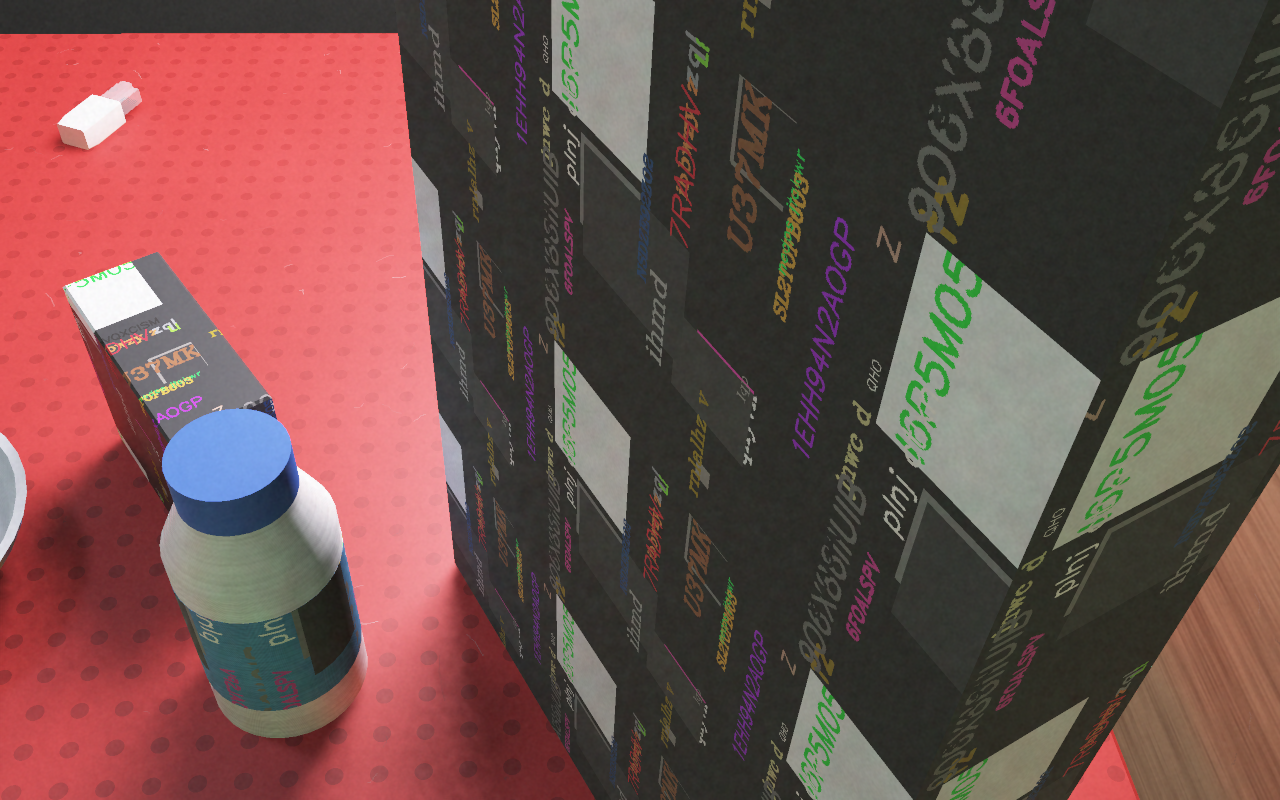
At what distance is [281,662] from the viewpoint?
0.320 metres

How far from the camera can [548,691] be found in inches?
13.43

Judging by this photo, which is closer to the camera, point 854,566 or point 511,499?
point 854,566

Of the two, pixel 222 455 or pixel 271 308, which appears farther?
pixel 271 308

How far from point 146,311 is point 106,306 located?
1.2cm

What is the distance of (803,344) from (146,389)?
24.6 centimetres

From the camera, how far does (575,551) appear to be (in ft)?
0.901

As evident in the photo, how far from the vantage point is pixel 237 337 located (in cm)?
46.1

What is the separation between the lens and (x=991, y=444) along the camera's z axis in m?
0.131

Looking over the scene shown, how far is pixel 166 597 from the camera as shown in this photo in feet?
1.239

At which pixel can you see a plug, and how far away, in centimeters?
(98, 116), 53.9 centimeters

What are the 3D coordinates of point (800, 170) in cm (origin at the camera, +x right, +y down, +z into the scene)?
(1.9, -2.7, 14.5)

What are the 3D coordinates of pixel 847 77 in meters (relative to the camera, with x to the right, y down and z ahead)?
(0.022, -0.035, 0.131)

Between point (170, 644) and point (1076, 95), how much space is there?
13.06 inches

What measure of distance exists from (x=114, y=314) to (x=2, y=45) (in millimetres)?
317

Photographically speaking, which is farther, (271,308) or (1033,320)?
(271,308)

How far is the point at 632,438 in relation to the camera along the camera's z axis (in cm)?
22.1

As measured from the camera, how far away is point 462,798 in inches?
13.23
